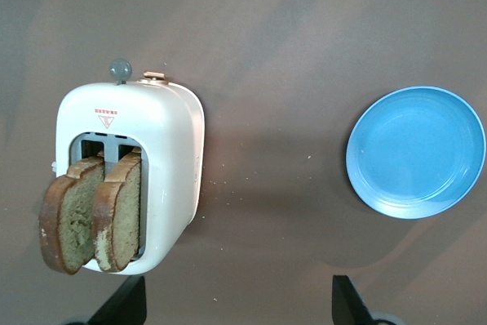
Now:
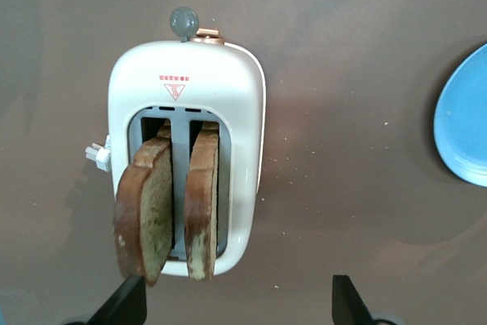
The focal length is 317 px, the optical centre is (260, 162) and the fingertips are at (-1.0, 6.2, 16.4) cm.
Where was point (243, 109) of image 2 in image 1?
[159, 138]
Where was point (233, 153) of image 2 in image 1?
[150, 172]
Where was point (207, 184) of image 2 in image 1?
[113, 192]
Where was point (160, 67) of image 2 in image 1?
[96, 102]
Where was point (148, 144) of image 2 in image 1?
[82, 161]
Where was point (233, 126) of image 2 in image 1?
[150, 151]
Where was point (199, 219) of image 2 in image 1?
[102, 219]
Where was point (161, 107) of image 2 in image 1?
[96, 133]
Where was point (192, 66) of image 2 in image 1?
[120, 103]
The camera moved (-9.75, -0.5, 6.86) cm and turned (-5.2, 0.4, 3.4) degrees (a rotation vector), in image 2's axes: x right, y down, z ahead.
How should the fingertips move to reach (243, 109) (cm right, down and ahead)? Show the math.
Same point in image 1: (159, 138)
Lens distortion: small
With the camera's turn undone = (159, 138) rotated by (5.2, -0.4, -3.4) degrees = (153, 115)
Shift in x = 153 - 243 = -90 px
Pixels from centre = 153 - 260 = -107 px
Depth = (focal length * move right - pixels from centre * move ahead) / shift = (317 * (-9.75) - (-107) * 6.86) / (-90) = (-3090.75 - (-734.02)) / (-90) = -2356.73 / (-90) = 26.2 cm
Right of the camera = (x - centre x) * depth / focal length = (243 - 260) * 26.2 / 317 = -1.4 cm
Down from the camera = (y - centre y) * depth / focal length = (109 - 162) * 26.2 / 317 = -4.4 cm
From the fingertips = (right, down, depth) - fingertips = (-1.4, -4.4, 26.2) - (-1.0, 6.2, 16.4) = (-0.4, -10.6, 9.8) cm
If I closed now, would that point be between the fingertips? no
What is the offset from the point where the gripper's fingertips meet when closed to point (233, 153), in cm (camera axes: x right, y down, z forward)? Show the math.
Same point in image 1: (150, 172)
Lens distortion: small
With the camera's turn undone = (150, 172) rotated by (5.2, -0.4, -3.4) degrees = (147, 150)
Shift in x = 147 - 233 = -86 px
Pixels from centre = 147 - 260 = -113 px
Depth = (focal length * move right - pixels from centre * move ahead) / shift = (317 * (-9.75) - (-113) * 6.86) / (-86) = (-3090.75 - (-775.18)) / (-86) = -2315.57 / (-86) = 26.9 cm
Right of the camera = (x - centre x) * depth / focal length = (233 - 260) * 26.9 / 317 = -2.3 cm
Down from the camera = (y - centre y) * depth / focal length = (153 - 162) * 26.9 / 317 = -0.8 cm
From the fingertips = (right, down, depth) - fingertips = (-2.3, -0.8, 26.9) - (-1.0, 6.2, 16.4) = (-1.3, -7.0, 10.5) cm
If I closed now, would that point be between the fingertips? no
